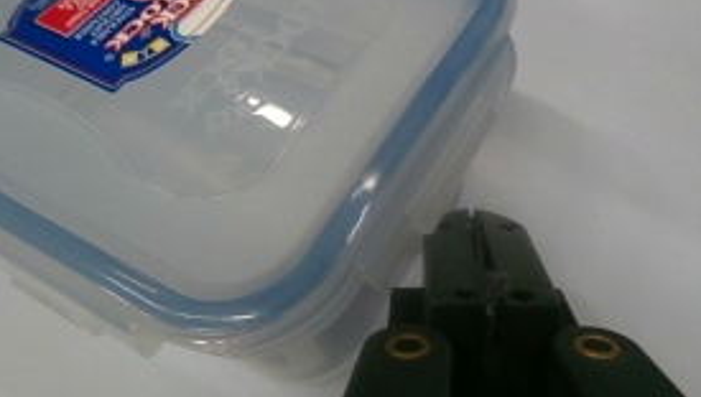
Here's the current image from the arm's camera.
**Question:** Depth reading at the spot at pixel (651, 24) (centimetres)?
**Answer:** 17.1

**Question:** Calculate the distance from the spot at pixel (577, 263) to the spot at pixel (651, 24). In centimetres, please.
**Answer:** 9.1

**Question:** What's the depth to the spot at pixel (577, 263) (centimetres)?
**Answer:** 13.2

